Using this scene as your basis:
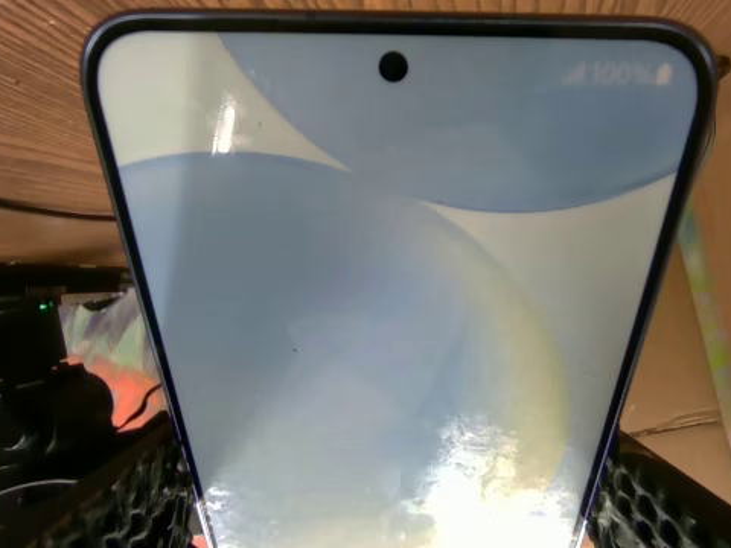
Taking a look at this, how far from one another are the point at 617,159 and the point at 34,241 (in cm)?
42.1

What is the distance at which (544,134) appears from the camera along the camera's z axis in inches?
2.33

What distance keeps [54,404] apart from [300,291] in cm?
44.3

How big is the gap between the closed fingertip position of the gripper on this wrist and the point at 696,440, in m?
0.99

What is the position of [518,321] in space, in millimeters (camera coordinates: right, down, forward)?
(23, 7, 71)

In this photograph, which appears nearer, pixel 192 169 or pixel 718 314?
pixel 192 169

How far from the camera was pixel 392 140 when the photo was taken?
6.1cm

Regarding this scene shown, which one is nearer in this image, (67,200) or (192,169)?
(192,169)

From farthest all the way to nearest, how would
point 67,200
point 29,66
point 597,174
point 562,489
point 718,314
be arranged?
point 718,314 → point 67,200 → point 29,66 → point 562,489 → point 597,174

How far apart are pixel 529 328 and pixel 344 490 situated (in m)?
0.04

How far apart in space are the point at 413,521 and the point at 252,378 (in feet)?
0.14

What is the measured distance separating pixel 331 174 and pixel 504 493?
64mm

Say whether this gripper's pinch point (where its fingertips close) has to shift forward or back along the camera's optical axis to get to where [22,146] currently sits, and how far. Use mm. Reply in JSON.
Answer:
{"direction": "forward", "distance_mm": 130}

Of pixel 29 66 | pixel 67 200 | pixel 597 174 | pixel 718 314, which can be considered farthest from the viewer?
pixel 718 314

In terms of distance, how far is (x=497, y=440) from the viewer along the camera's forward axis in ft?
0.27

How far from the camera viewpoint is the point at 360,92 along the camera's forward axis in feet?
0.19

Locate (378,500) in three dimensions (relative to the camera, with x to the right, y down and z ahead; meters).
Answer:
(0.002, 0.041, 0.090)

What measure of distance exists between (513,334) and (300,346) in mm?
32

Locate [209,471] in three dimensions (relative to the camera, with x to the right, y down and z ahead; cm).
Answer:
(-2.7, 3.5, 8.9)

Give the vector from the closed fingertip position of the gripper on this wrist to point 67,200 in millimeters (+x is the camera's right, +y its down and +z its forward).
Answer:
(-184, -78, 213)

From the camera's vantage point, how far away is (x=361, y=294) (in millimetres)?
71

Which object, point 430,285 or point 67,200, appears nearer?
point 430,285

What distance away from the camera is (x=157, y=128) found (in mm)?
62

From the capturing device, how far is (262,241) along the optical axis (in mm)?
68

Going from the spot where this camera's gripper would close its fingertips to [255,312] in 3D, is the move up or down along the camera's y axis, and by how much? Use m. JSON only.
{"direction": "up", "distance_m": 0.028}

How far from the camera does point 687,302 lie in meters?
0.84

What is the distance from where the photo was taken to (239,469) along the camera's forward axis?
88mm
